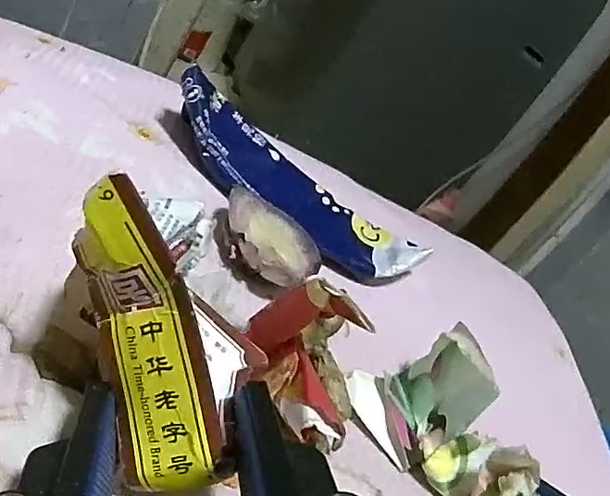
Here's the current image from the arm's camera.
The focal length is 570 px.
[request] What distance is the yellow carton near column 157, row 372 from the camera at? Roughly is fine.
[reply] 11 centimeters, roughly.
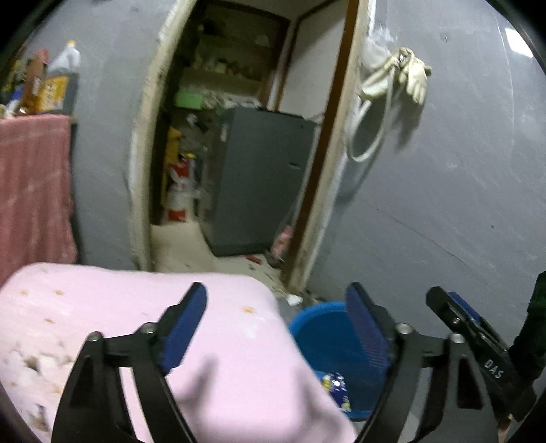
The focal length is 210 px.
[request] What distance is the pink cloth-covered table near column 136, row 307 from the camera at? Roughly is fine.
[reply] 21 centimeters, roughly.
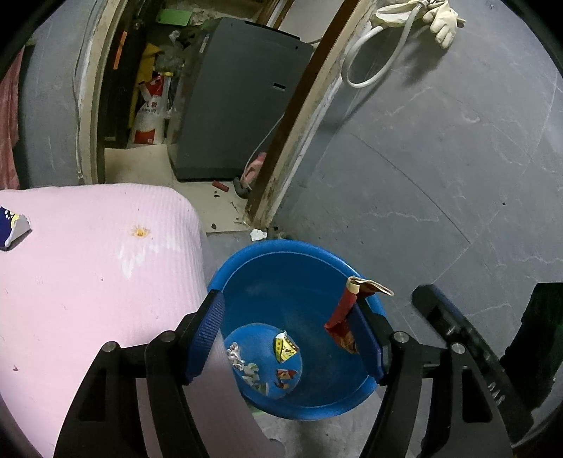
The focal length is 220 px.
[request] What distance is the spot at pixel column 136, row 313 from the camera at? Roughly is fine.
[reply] 11 centimeters, roughly.
